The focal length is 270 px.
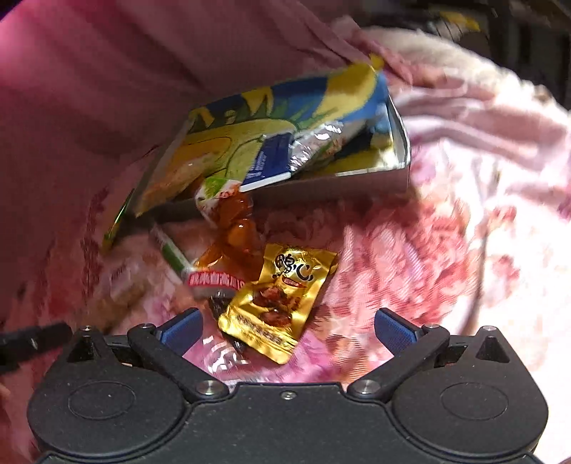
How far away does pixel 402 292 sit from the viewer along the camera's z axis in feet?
0.622

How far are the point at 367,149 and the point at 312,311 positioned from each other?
0.596ft

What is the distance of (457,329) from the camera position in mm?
145

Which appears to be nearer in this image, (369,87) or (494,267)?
(494,267)

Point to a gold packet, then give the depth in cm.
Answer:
(282, 296), 20.7 cm

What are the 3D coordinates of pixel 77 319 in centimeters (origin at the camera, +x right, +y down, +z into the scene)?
(-27.6, 9.7, 25.9)

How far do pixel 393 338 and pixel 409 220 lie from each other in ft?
0.473

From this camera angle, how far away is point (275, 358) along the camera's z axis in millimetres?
187

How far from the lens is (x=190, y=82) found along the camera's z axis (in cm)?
48.2

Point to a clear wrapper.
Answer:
[225, 353]

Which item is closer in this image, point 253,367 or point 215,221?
point 253,367

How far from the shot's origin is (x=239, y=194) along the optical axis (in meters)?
0.234

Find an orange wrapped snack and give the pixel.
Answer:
(232, 232)

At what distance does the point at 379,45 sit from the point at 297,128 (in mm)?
258

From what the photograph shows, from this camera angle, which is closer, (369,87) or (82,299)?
(82,299)

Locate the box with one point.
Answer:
[350,184]

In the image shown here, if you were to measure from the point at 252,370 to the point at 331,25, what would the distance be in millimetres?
630

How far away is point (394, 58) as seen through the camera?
0.342 metres

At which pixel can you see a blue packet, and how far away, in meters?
(271, 161), 0.244 meters

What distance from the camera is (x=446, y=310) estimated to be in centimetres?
15.8

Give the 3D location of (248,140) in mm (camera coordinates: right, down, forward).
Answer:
(-57, -151, 358)

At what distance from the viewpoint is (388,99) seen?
271 millimetres
